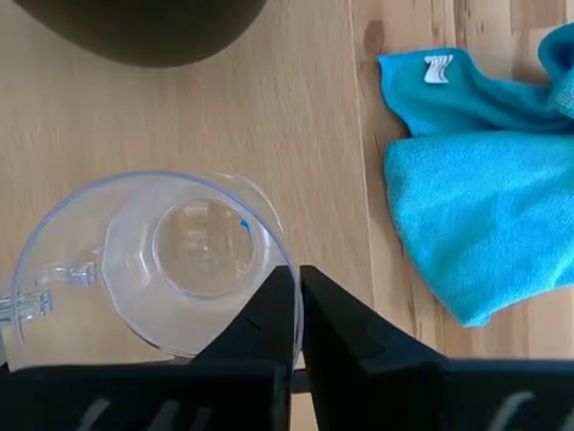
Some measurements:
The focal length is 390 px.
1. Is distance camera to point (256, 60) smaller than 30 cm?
Yes
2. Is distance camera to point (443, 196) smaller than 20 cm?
No
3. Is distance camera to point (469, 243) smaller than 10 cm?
No
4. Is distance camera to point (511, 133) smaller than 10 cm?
No
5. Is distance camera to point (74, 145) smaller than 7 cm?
No
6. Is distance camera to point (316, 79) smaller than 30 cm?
Yes
